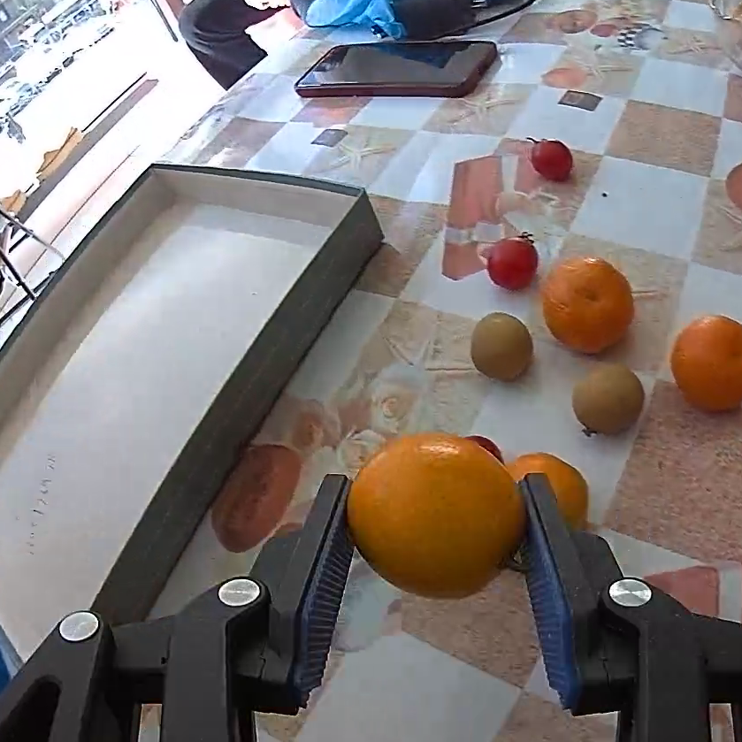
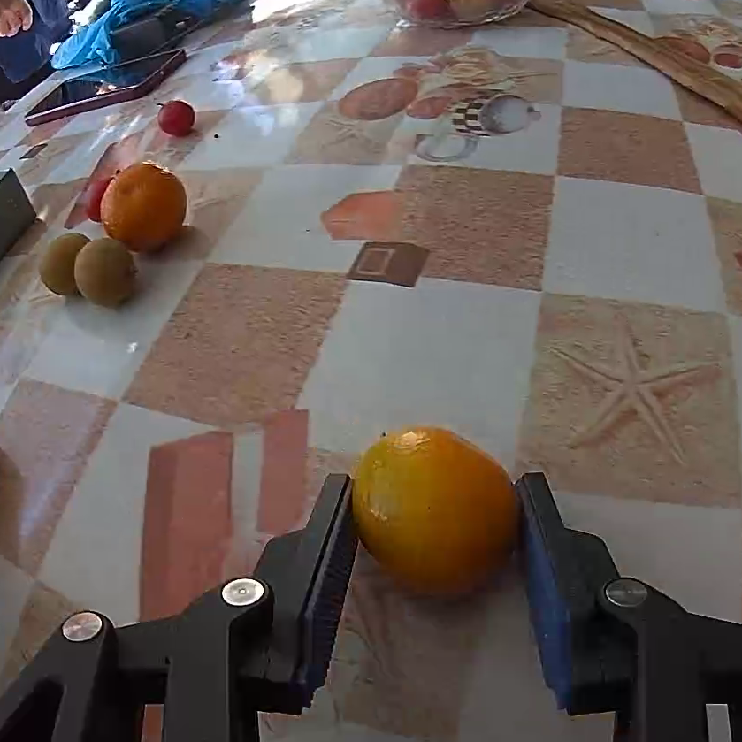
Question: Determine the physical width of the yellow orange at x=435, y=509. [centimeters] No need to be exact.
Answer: around 3 centimetres

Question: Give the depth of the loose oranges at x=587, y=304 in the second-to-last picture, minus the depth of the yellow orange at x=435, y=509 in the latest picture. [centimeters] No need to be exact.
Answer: 10 centimetres

